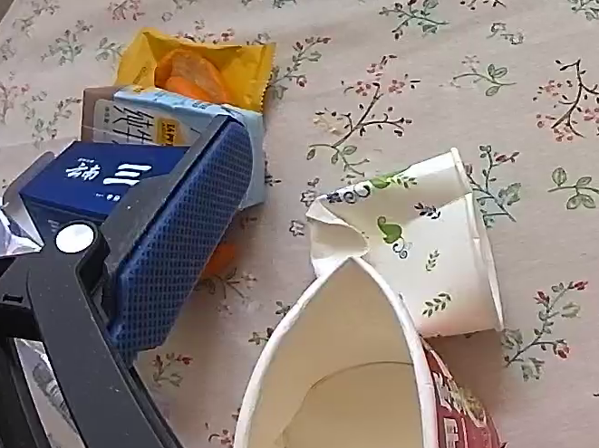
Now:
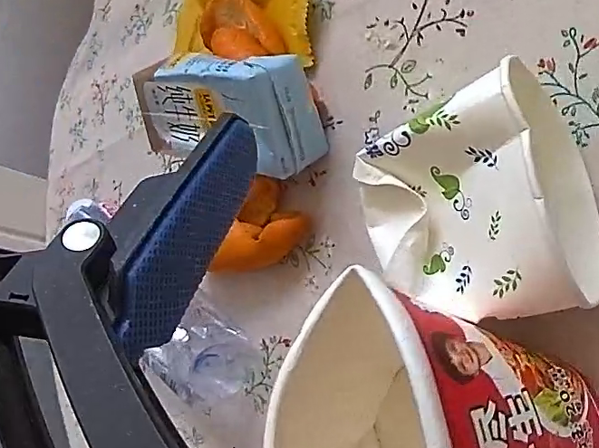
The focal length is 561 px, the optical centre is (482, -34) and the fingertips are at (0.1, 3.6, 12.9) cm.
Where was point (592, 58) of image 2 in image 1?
[501, 168]
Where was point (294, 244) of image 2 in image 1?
[215, 274]
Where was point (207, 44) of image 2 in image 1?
[161, 86]
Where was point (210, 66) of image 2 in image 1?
[184, 102]
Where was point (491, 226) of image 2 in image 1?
[428, 261]
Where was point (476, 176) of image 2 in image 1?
[418, 226]
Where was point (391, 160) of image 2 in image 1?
[346, 207]
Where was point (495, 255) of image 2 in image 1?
[428, 283]
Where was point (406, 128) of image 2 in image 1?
[367, 183]
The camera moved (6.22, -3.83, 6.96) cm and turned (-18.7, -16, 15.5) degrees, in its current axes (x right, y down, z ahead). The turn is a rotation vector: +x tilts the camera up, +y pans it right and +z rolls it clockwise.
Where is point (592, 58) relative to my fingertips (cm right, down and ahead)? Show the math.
In image 1: (501, 168)
Lens distortion: too large to triangulate
Depth by eye ≈ 21.0 cm
Right of the camera = (x − centre x) × depth / focal length = (592 − 482) × 21.0 / 561 = 4.1 cm
Down from the camera = (y − centre y) × depth / focal length = (58 − (-34)) × 21.0 / 561 = 3.4 cm
Offset = (right, down, depth) − fingertips = (4.1, 3.4, 21.0) − (0.1, 3.6, 12.9) = (4.0, -0.2, 8.1) cm
Between the fingers? no
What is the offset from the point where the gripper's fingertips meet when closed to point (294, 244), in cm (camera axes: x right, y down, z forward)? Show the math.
In image 1: (215, 274)
Lens distortion: large, but it mostly cancels out here
With the camera's turn undone = (215, 274) rotated by (18.7, 16, -15.5) degrees = (459, 84)
Shift in x = 459 − 294 = 165 px
Pixels from centre = 459 − 482 = -23 px
Depth = (focal length × move right − pixels from centre × move ahead) / shift = (561 × 6.22 − (-23) × 6.96) / 165 = (3489.42 − (-160.08)) / 165 = 3649.5 / 165 = 22.1 cm
Right of the camera ≈ -8.5 cm
Down from the camera ≈ 12.7 cm
Offset = (right, down, depth) − fingertips = (-8.5, 12.7, 22.1) − (0.1, 3.6, 12.9) = (-8.6, 9.1, 9.2) cm
Between the fingers? no
